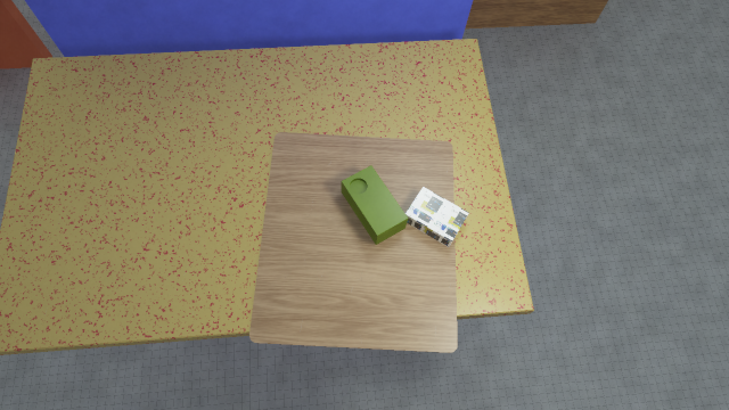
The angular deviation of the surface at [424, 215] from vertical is 89°.
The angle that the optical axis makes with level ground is 66°.
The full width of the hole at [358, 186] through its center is 3.2 cm.
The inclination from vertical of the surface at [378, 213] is 90°.
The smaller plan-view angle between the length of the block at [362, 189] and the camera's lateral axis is 58°.
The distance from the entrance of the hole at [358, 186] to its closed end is 0.8 cm.
